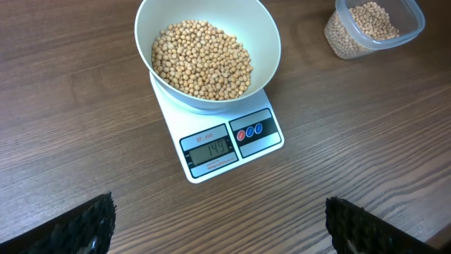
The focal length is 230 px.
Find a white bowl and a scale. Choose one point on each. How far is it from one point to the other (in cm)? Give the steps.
White bowl: pixel (242, 17), depth ≈ 31.3 cm
Scale: pixel (223, 137), depth ≈ 31.6 cm
Offset across the image ≈ 16.7 cm
Depth offset = 31.6 − 31.3 = 0.3 cm
Straight-line distance = √(offset across the image² + depth offset²) = √(16.7² + 0.3²) = 16.7 cm
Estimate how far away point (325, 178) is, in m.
0.354
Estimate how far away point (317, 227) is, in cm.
33.0
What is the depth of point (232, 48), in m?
0.323
